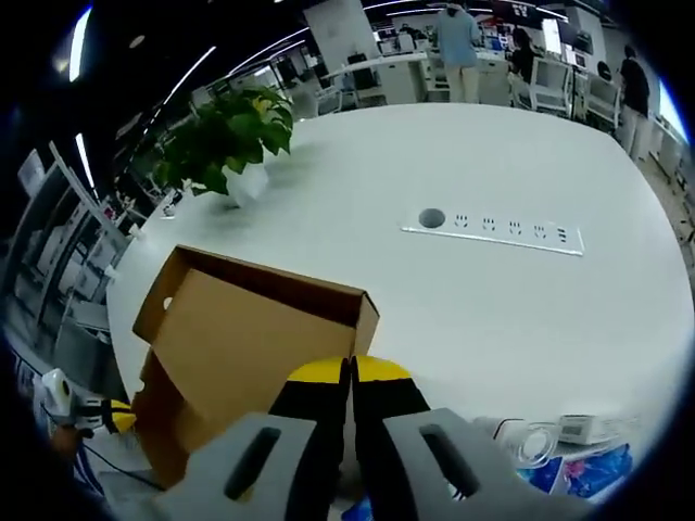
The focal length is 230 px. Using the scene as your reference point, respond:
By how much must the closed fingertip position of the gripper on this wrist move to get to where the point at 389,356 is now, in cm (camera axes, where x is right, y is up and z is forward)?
(3.2, -5.1, 9.7)

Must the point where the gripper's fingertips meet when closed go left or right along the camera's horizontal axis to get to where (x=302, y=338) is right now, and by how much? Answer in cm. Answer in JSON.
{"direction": "left", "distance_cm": 4.7}

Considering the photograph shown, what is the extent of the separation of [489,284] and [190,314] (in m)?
0.363

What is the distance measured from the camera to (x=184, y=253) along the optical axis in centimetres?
26.0

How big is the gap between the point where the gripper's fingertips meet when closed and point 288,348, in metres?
0.071

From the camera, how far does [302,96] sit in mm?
3993

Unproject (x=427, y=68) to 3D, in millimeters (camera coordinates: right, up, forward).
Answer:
(919, 2197, 1892)

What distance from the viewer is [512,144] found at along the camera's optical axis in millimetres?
372

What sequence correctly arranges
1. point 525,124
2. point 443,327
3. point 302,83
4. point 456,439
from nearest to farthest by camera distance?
point 456,439 → point 443,327 → point 525,124 → point 302,83

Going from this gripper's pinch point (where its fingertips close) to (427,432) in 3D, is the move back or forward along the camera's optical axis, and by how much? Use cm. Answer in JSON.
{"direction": "back", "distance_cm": 7.8}

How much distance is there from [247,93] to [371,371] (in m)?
0.533

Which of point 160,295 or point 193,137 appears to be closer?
point 160,295

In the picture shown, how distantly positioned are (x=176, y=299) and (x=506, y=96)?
2.910m

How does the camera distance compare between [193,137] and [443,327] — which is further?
[193,137]

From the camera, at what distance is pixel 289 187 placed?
1.679ft

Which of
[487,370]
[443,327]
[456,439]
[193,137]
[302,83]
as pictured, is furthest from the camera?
[302,83]

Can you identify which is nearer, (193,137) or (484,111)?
(193,137)

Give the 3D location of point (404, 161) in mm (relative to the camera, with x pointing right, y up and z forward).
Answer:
(114, 196, 433)

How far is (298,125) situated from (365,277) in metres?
0.859

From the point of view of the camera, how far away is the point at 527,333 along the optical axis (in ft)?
0.597

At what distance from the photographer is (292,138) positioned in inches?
29.76

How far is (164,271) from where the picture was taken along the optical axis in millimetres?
249

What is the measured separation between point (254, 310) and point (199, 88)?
22.336ft

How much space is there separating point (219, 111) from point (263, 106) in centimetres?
10.0

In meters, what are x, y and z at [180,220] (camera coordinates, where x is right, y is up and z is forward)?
(-0.640, 0.135, 0.696)

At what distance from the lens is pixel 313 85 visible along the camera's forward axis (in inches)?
156.85

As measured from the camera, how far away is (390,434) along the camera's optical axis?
49mm
